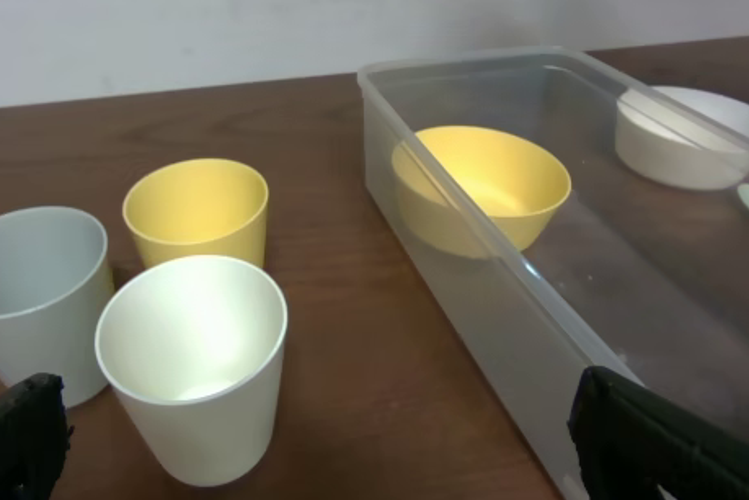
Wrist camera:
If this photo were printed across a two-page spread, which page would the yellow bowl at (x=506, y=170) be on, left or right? Right.
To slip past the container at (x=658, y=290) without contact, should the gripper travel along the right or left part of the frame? Left.
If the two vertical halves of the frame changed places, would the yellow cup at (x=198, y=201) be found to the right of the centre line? Yes.
